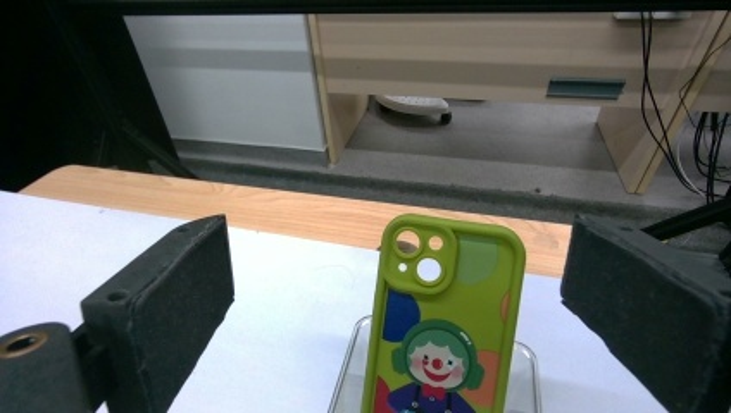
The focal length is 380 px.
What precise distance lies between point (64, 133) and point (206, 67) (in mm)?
551

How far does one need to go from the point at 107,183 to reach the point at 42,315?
0.815 ft

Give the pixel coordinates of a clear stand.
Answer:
(519,369)

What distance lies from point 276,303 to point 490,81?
1177mm

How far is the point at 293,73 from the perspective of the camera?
1.41 metres

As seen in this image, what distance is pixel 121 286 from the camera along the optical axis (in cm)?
6.1

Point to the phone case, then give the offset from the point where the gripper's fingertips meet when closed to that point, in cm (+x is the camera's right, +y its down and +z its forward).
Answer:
(443, 317), offset (3.5, 5.2, 9.1)

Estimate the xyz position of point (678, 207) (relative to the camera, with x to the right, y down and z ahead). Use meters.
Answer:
(1.116, 0.001, 1.315)

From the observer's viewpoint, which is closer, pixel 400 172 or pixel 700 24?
pixel 700 24

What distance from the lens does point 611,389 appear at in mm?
252

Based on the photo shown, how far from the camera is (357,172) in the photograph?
1.60 metres

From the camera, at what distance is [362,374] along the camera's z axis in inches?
10.78

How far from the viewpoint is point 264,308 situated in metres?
0.32

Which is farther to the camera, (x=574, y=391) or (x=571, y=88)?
(x=571, y=88)

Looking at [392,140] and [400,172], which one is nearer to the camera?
[400,172]

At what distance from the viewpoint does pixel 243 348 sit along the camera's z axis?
295 millimetres

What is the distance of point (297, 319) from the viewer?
314mm

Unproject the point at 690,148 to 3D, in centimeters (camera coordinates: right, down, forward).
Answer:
(118.3, -21.2, 134.3)

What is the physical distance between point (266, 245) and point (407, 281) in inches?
8.58
